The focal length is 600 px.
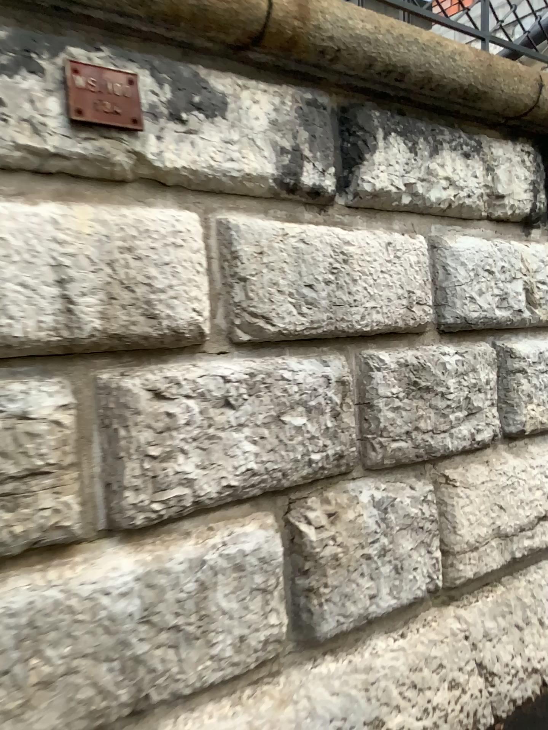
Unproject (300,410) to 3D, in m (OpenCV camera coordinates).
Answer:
(0.08, 0.16, 1.77)

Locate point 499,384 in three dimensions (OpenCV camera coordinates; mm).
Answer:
(892, 110, 2379)

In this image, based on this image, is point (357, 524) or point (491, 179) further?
point (491, 179)

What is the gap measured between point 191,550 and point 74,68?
124 cm

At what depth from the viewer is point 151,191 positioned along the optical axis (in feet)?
5.39

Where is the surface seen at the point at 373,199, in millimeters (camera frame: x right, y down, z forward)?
(345, -537, 2062)

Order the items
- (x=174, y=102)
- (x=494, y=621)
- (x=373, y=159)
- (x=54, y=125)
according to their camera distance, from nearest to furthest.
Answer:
(x=54, y=125) < (x=174, y=102) < (x=373, y=159) < (x=494, y=621)

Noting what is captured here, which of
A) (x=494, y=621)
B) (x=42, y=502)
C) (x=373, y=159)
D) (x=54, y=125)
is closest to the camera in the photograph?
(x=42, y=502)

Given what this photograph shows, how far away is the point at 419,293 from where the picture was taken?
2131 millimetres

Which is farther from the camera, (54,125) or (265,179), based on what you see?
(265,179)

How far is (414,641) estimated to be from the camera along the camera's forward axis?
78.7 inches

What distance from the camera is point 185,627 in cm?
153

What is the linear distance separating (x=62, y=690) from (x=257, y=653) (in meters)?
0.54

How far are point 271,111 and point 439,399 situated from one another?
112cm

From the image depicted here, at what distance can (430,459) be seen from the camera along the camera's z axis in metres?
2.18

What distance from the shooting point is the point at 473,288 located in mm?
2299

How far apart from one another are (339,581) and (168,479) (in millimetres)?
668

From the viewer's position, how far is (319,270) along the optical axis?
186 cm

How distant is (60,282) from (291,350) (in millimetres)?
728

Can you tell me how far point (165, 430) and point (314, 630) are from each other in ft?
2.54

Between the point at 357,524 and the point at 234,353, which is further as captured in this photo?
the point at 357,524

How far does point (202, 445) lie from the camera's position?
1590mm

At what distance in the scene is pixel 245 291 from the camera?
1.73 metres
